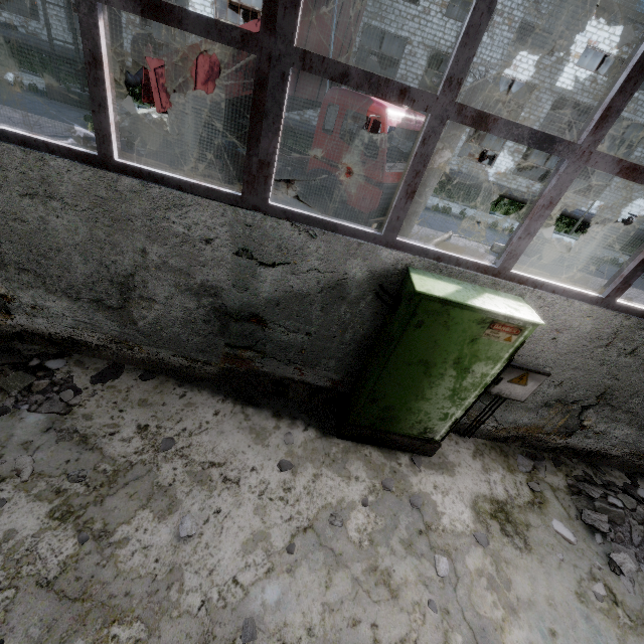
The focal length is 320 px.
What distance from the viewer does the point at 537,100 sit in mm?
21484

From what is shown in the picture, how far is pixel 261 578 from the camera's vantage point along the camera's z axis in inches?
120

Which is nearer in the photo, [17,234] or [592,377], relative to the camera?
[17,234]

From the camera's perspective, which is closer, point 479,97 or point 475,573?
point 475,573

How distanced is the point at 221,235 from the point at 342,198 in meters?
5.70

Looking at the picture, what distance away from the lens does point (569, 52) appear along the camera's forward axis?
2000 cm

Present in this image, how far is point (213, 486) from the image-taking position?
3557 millimetres

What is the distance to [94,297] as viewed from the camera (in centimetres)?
381

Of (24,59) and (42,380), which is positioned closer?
(42,380)

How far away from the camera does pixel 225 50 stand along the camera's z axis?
8.77 meters

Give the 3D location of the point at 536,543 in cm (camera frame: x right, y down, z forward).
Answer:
(268, 277, 402)

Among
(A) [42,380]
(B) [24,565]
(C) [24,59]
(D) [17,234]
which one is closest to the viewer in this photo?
(B) [24,565]

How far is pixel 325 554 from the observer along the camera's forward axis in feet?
10.9

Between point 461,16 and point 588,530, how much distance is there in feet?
123

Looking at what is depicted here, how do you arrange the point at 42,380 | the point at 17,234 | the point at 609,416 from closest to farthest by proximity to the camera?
1. the point at 17,234
2. the point at 42,380
3. the point at 609,416

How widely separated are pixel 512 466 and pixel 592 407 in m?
1.39

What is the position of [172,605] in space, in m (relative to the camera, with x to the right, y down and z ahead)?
(-1.27, 2.42, 2.75)

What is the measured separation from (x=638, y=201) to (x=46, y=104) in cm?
3780

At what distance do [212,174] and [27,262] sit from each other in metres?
8.69

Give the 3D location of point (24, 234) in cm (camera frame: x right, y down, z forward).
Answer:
(-311, -91, 337)

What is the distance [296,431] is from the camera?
4363 mm

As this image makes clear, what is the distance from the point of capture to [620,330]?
375 centimetres

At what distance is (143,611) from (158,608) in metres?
0.11
